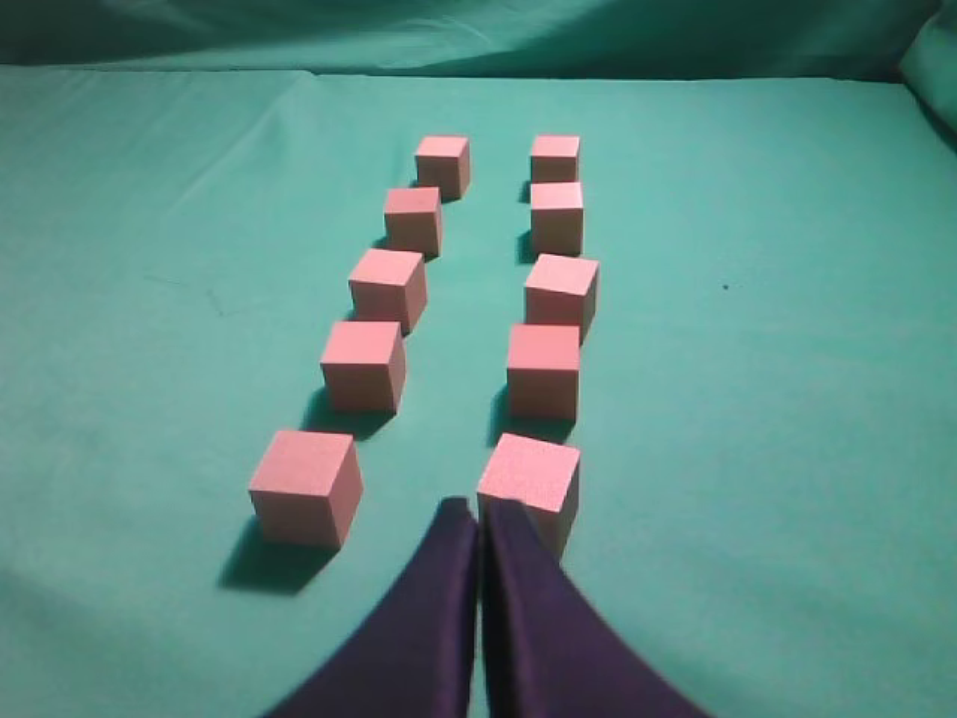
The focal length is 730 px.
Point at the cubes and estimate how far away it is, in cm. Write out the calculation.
Position in the image: (542, 370)
Opposite edges: (540, 418), (545, 327)
Span in pixels = sqrt((545 - 540)^2 + (418 - 327)^2) = 91 px
True span: about 3.9 cm
Depth = focal length * true span / span in pixels = 730 * 3.9 / 91 = 31.3 cm
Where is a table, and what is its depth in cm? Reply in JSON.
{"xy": [778, 450], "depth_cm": 29.4}
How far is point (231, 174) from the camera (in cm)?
53.5
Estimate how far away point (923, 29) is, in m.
0.595
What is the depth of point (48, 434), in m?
0.317
